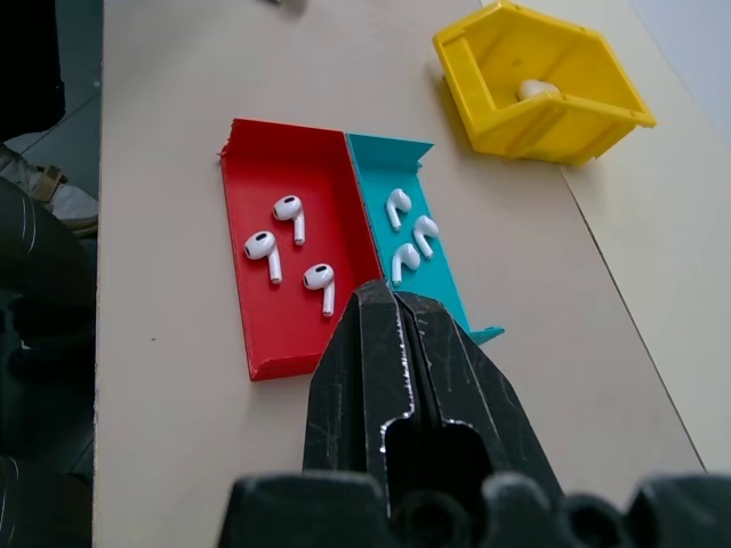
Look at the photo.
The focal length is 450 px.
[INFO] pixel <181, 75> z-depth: 30.4 cm
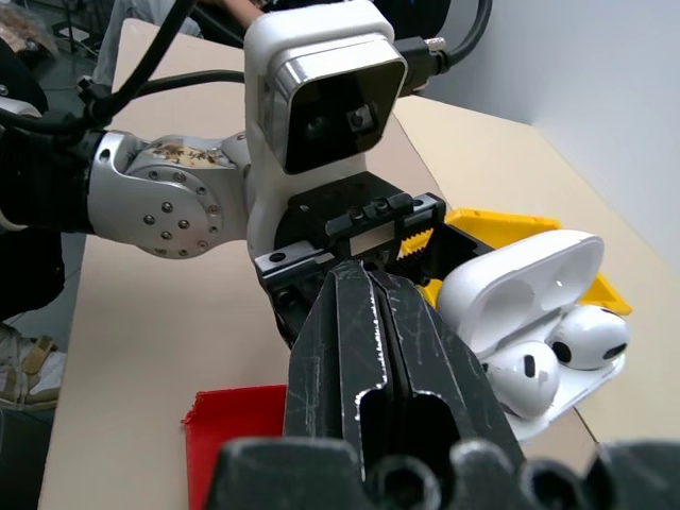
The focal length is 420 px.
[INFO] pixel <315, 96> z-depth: 12.4 cm
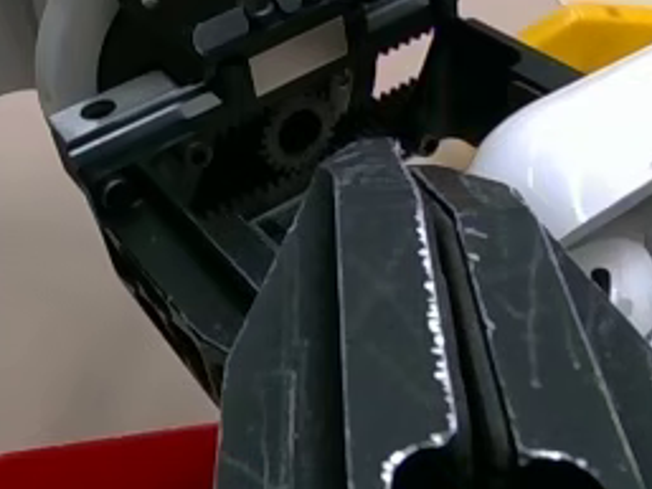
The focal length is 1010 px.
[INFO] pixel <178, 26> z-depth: 16.4 cm
